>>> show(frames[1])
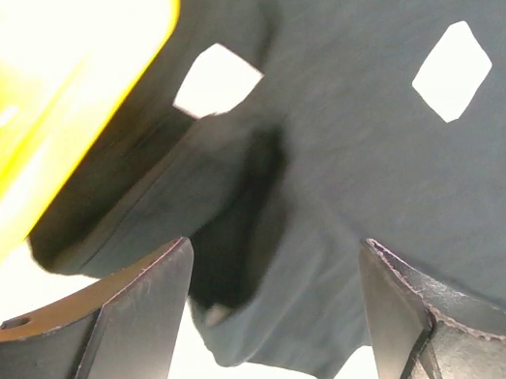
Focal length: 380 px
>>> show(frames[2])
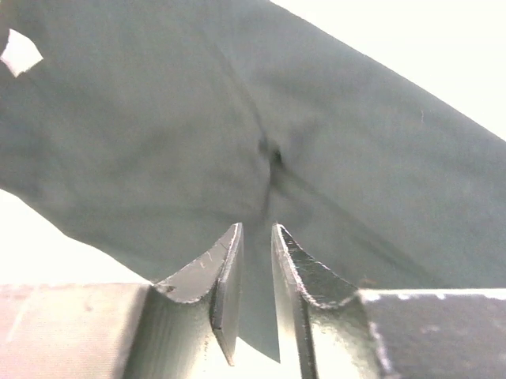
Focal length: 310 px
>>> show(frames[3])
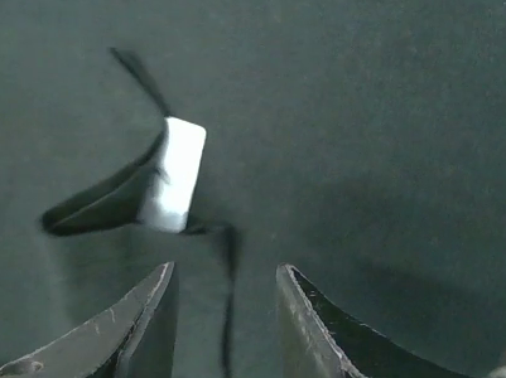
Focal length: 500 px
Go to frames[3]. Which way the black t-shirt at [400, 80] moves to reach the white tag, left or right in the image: left.
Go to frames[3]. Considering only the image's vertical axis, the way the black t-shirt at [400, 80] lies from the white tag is up.
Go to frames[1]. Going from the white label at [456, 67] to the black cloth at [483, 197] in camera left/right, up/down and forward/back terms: 4.9 cm to the right, 9.4 cm down and 6.2 cm forward.
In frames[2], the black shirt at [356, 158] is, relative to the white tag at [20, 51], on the right.
